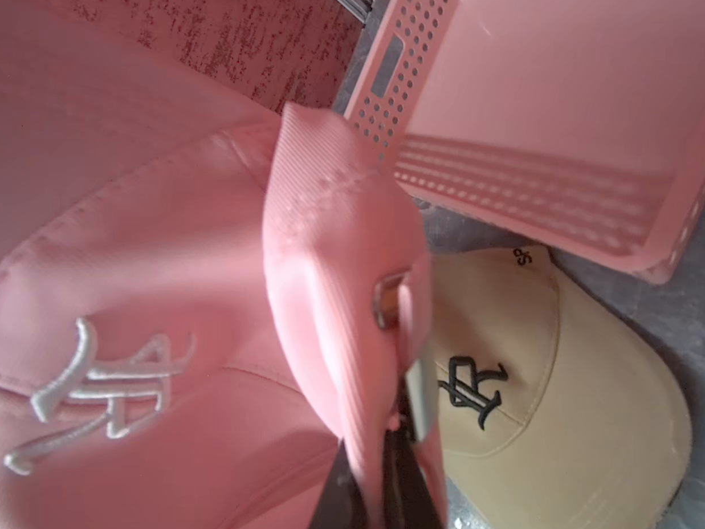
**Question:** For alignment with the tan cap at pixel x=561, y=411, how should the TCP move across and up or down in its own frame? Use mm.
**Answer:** right 122 mm and down 116 mm

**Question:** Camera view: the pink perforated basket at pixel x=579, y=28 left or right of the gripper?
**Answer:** right

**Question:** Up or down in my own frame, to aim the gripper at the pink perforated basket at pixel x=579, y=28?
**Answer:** up

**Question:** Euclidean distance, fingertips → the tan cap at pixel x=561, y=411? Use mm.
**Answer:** 203 mm

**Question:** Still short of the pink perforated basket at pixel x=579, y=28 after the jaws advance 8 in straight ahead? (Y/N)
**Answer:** Y

